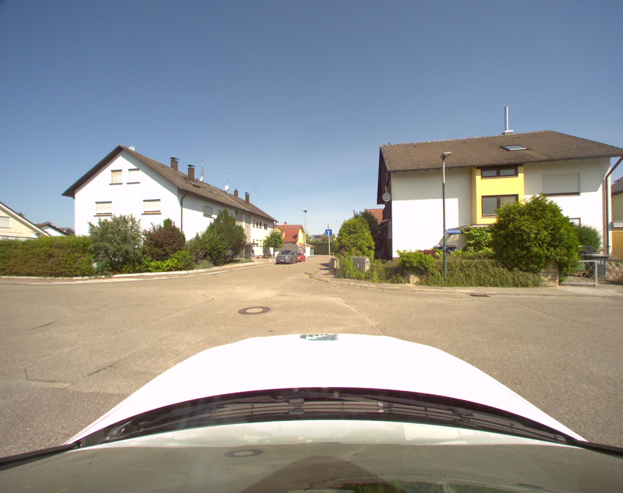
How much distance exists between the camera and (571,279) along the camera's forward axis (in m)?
9.94

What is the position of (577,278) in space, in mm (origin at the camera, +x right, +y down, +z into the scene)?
(11328, 1445, 10106)

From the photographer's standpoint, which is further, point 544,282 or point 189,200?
point 189,200

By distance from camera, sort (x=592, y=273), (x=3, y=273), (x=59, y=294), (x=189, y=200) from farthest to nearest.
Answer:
1. (x=189, y=200)
2. (x=3, y=273)
3. (x=592, y=273)
4. (x=59, y=294)

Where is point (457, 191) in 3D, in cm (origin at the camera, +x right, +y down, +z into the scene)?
(968, -359, 1590)

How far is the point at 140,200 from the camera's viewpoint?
64.1 feet

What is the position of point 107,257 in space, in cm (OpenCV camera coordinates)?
(-1188, 72, 1331)

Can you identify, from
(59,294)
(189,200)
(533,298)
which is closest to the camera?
(533,298)

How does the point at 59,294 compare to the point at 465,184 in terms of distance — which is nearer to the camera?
the point at 59,294

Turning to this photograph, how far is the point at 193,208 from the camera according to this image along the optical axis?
2102 centimetres

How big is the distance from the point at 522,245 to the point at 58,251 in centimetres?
2196

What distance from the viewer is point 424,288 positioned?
8.75 m

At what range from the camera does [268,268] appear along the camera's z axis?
2188 cm

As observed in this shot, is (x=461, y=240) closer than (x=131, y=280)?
No

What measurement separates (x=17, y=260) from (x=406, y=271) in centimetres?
2116

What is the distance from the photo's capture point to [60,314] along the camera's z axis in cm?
586

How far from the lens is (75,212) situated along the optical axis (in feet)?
67.5

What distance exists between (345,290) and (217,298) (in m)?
4.44

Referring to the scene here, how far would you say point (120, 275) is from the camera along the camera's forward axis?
45.8ft

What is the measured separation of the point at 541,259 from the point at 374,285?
6.16 meters

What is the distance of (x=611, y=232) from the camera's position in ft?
49.8

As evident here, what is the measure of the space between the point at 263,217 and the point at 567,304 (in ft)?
112

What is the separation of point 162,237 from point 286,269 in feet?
30.6
